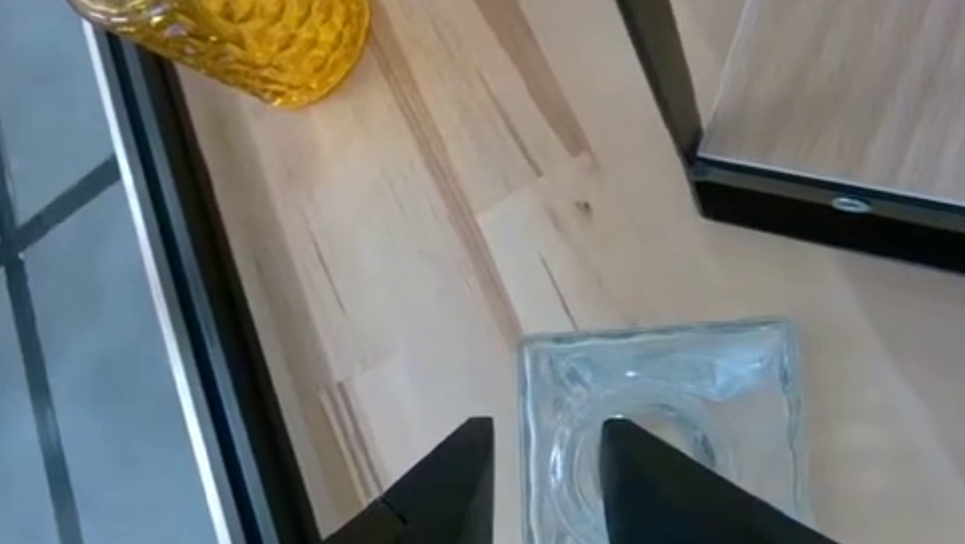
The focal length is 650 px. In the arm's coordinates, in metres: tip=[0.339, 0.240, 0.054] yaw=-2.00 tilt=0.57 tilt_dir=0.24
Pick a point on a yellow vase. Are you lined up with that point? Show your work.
Yellow vase: at (211, 31)
Spot straight below the gripper: (631, 428)
Error right in the image ~ -0.115 m
Error up in the image ~ 0.117 m
Image right, in the arm's axes = (cos(yaw), sin(yaw)) = (cos(-2.00), sin(-2.00)) = (-0.416, -0.909)
Image up, in the arm's axes = (-sin(yaw), cos(yaw)) = (0.909, -0.416)
Move = error right * image right + error up * image up = -0.115 * (-0.416, -0.909) + 0.117 * (0.909, -0.416) = (0.154, 0.056) m
New position = tip + move = (0.339, 0.240) + (0.154, 0.056) = (0.493, 0.296) m
Distance to move = sqrt(0.154**2 + 0.056**2) = 0.164 m
Lined up (within 0.02 m)? 0.164 >= 0.02, so no
